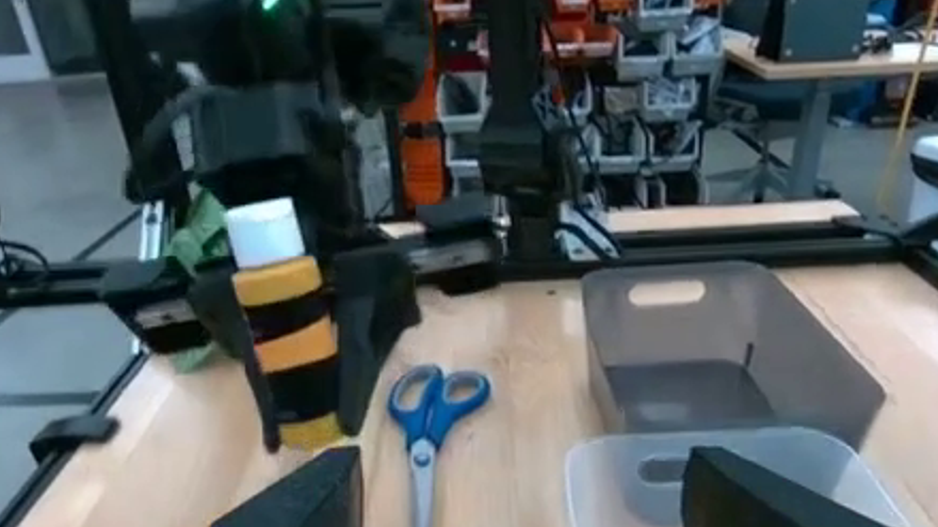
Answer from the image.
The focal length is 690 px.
> how far in front of the tool tip is the white-capped yellow paint bottle near column 286, row 316, along the approach
Answer in a sentence.
The axial distance from the jaws to the white-capped yellow paint bottle near column 286, row 316 is 16.3 cm.
> What lateral offset separates the white-capped yellow paint bottle near column 286, row 316 from the gripper's fingertips? Answer in a sentence.
The TCP must translate sideways to align with the white-capped yellow paint bottle near column 286, row 316, by 7.7 cm left.
